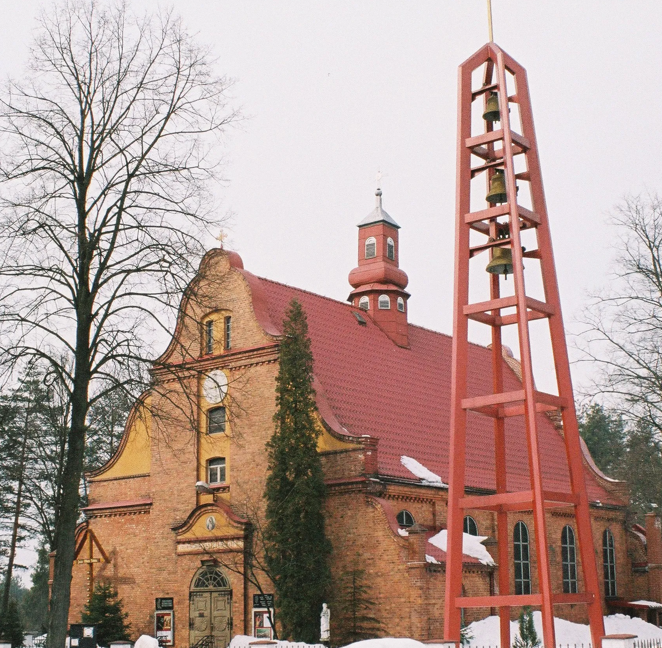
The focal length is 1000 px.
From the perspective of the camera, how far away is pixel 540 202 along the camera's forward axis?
1905 cm

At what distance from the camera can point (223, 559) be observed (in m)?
26.3

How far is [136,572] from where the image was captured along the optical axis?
28771mm

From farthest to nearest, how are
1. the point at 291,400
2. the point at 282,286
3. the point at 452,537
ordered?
the point at 282,286 > the point at 291,400 > the point at 452,537

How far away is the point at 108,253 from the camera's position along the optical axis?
65.8 feet

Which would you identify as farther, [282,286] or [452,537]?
[282,286]

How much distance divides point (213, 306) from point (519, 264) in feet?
28.4

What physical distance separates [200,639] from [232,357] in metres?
7.59

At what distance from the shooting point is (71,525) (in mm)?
19781

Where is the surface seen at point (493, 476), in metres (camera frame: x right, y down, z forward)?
(5.14, 4.82, 31.45)

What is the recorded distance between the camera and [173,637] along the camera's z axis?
27.1m

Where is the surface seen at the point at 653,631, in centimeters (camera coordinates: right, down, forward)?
(1016, 970, 3142)

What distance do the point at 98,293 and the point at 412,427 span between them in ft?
39.7

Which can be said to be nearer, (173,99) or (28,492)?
(173,99)

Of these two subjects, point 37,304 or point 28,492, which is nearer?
point 37,304

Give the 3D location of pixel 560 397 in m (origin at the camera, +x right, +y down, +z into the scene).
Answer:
(4.16, 1.34, 18.09)

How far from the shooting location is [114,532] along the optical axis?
97.3ft

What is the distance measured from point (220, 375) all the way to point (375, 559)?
23.4ft

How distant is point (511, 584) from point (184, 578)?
31.5ft

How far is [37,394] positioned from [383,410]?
1093 cm

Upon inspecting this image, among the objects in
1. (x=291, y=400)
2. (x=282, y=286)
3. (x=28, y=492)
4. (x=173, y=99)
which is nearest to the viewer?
(x=173, y=99)

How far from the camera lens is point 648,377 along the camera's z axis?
2486 cm

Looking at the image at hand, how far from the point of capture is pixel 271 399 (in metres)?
26.8
